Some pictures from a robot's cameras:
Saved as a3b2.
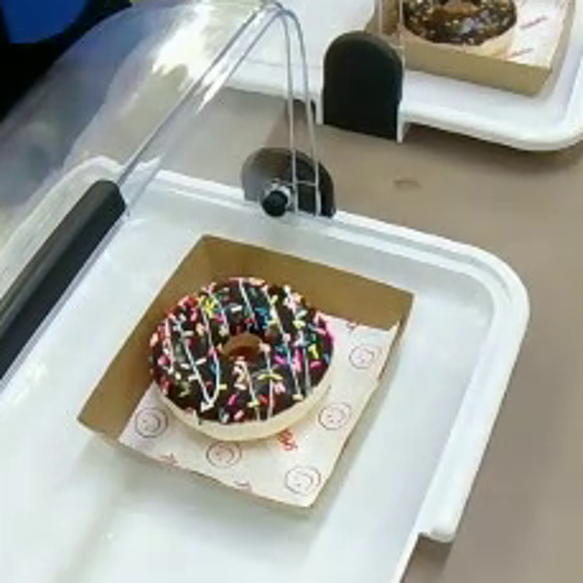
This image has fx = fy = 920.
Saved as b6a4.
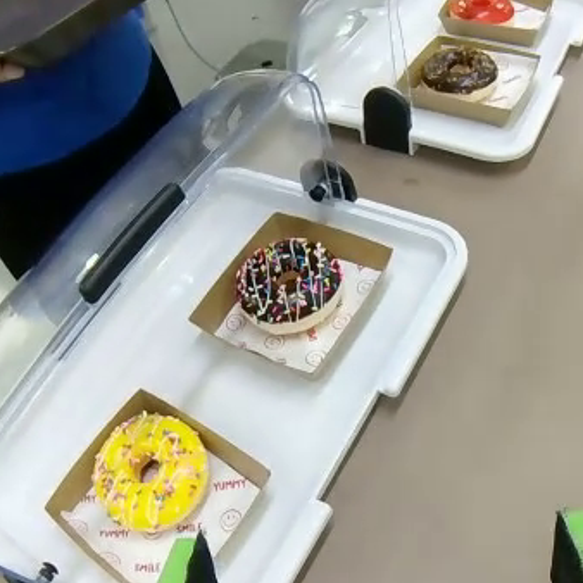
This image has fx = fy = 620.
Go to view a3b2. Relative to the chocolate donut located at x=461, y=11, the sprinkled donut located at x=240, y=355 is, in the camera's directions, 17.1 cm left, 26.1 cm down and 18.1 cm back.
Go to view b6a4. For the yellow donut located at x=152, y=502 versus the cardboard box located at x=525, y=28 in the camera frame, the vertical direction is down.
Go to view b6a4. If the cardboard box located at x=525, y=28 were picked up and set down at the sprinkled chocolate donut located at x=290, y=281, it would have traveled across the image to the left.
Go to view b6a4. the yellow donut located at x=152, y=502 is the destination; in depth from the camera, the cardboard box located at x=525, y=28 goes closer
